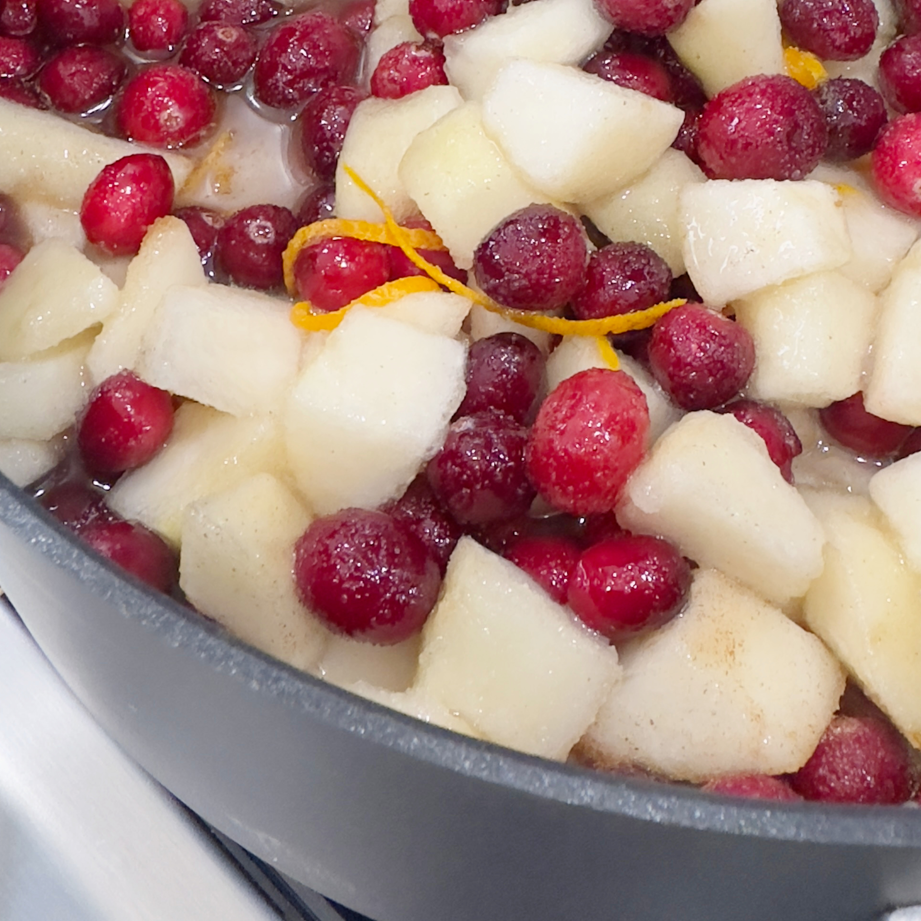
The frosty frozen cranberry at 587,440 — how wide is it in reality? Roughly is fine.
17mm
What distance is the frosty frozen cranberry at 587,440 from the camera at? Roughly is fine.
234mm
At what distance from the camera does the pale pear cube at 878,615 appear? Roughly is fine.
231mm
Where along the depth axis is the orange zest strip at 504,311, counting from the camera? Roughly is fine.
253mm
